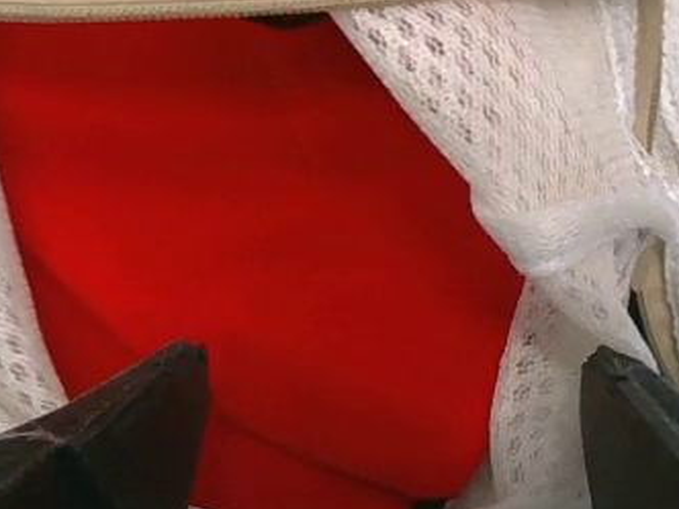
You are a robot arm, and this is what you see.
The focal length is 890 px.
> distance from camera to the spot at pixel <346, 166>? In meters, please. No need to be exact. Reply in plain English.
The spot at pixel <346, 166> sits 0.16 meters from the camera.
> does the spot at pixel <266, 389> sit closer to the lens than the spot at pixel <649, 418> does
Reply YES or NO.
NO
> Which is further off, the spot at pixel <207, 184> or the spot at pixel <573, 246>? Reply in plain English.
Between the spot at pixel <207, 184> and the spot at pixel <573, 246>, the greater distance from the camera belongs to the spot at pixel <207, 184>.
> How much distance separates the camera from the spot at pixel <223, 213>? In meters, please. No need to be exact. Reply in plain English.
The depth of the spot at pixel <223, 213> is 0.17 meters.
